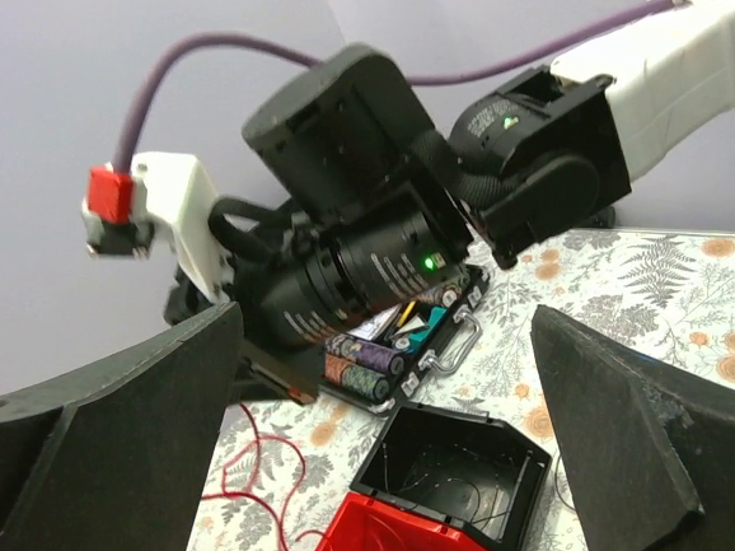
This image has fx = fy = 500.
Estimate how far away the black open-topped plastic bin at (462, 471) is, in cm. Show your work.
Physical size ≈ 17.9 cm
Edges: (380, 434), (535, 505)
Size in the image = √((535 − 380)² + (505 − 434)²) = 170 px
Depth = focal length × physical size ÷ size in the image = 500 × 17.9 ÷ 170 = 52.6 cm
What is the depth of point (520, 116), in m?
0.233
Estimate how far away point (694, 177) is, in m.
0.732
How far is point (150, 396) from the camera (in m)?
0.094
